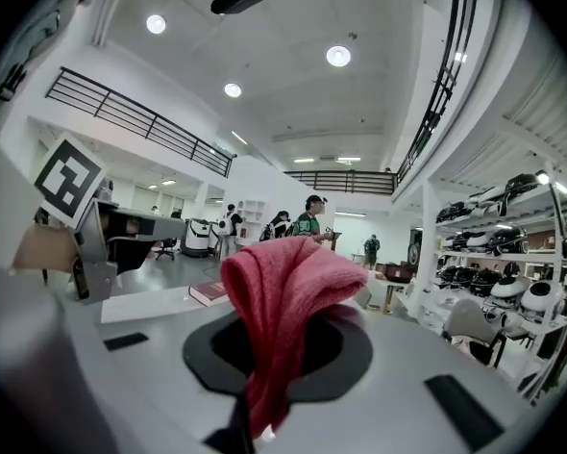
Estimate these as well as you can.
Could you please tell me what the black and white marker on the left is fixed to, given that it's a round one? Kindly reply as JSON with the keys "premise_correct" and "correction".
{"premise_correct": false, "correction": "The black and white marker on the left is square, not round; it appears to be attached to a device near someone's arm."}
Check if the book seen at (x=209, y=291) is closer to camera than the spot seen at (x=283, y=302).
no
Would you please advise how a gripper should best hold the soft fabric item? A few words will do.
Pinch a fold gently and lift.
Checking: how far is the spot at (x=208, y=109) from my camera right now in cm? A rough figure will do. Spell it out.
three hundred ninety-two centimetres
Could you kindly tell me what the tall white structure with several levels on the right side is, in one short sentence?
It is a shelving unit holding black and white equipment.
